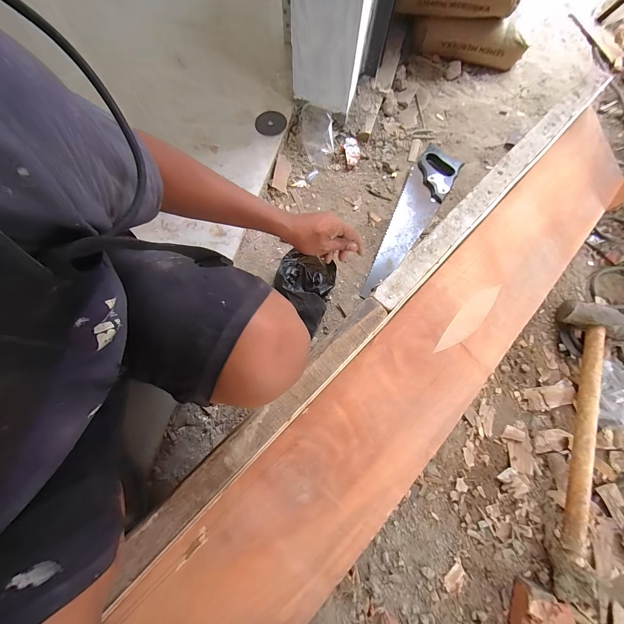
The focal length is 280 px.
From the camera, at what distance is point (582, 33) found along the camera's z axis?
1.162 m

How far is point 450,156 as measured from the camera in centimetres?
84.2

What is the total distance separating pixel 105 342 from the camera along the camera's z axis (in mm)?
223

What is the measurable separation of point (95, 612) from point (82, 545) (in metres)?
0.051

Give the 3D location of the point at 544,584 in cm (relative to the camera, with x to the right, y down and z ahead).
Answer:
(44.8, 52.6, 53.3)

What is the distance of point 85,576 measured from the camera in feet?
0.715

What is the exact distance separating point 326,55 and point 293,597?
1120mm

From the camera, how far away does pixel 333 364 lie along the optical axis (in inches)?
17.61

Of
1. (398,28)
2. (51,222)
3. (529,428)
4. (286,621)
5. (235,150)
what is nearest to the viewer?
(51,222)

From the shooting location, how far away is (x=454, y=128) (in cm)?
89.3

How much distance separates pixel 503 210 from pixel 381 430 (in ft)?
1.832

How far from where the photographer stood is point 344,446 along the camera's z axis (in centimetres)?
48.7

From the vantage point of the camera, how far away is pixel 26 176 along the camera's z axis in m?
0.118

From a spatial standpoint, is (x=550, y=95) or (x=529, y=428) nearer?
(x=529, y=428)

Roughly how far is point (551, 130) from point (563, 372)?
1.846ft

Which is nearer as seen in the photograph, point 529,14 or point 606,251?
point 606,251

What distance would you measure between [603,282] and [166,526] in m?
1.081

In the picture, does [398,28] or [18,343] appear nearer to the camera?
[18,343]

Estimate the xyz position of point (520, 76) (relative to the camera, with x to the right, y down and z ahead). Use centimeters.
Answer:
(74.9, -84.9, 99.4)

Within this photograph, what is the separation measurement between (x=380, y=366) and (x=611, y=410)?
0.512 m

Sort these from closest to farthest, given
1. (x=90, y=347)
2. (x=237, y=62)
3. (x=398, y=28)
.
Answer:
(x=90, y=347)
(x=398, y=28)
(x=237, y=62)

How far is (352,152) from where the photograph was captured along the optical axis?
82.1 centimetres

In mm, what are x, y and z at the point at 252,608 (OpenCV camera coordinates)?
(-91, 451, 420)
